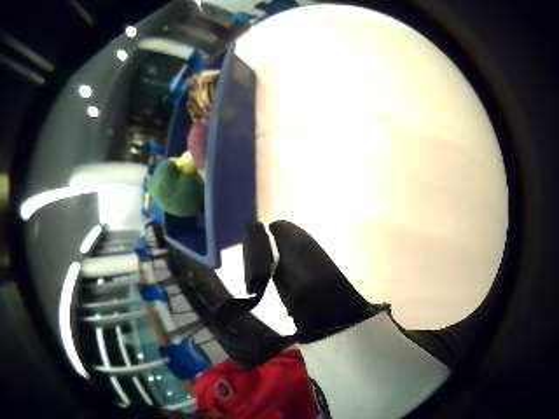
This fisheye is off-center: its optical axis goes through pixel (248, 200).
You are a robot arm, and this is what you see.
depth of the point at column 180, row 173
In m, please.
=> Roughly 0.257m from the viewpoint.
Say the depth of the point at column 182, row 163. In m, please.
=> Somewhere near 0.260m.
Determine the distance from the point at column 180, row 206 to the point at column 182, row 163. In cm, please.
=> It comes to 9.2cm.
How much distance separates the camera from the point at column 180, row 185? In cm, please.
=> Its depth is about 24.5cm.
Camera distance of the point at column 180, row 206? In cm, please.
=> Close to 24.6cm.
